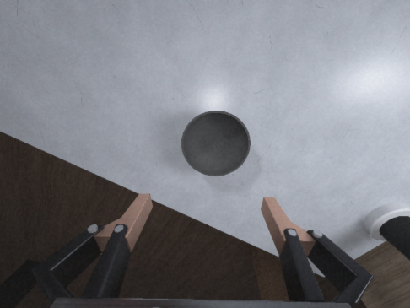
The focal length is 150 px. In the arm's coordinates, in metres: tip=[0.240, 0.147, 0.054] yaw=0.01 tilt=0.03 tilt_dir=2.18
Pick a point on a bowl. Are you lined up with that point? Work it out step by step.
Bowl: pixel (215, 143)
Spot straight below the gripper: (210, 144)
Gap right in the image ≈ 0.008 m
Gap up in the image ≈ 0.003 m
Image right, in the arm's axes = (cos(yaw), sin(yaw)) = (cos(0.01), sin(0.01)) = (1.000, 0.010)
Image up, in the arm's axes = (-sin(yaw), cos(yaw)) = (-0.010, 1.000)
Move = gap right * image right + gap up * image up = 0.008 * (1.000, 0.010) + 0.003 * (-0.010, 1.000) = (0.008, 0.003) m
New position = tip + move = (0.240, 0.147) + (0.008, 0.003) = (0.248, 0.150) m
Length of the move = sqrt(0.008^2 + 0.003^2) = 0.009 m
Lined up (within 0.02 m)? 0.009 < 0.02, so yes
